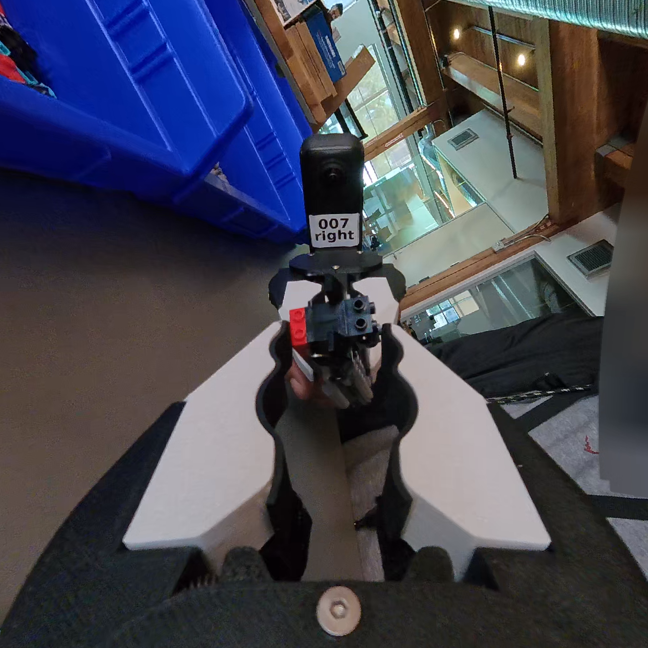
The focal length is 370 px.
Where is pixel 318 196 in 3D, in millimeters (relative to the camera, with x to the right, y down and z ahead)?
(-3, -92, 284)

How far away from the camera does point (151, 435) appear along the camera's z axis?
0.083 m

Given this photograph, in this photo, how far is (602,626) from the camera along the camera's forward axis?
0.046 m

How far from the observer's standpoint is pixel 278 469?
0.242 ft

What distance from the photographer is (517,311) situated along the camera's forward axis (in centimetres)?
473.5

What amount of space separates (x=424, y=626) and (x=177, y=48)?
0.273m

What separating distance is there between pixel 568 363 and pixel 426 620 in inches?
16.13

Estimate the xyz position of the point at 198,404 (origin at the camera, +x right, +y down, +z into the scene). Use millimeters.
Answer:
(-31, 21, 92)

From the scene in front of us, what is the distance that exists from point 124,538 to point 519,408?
0.369 m

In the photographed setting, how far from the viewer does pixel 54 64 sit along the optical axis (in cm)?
22.7

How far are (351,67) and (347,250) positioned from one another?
5.370 feet

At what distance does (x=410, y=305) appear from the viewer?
4935mm

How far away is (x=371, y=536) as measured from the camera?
1.060 feet

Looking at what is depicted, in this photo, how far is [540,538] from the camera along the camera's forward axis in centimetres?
5.8

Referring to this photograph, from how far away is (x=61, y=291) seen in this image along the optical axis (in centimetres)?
17.5

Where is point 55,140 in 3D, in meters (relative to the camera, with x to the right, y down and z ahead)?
(-0.100, -0.067, 0.150)
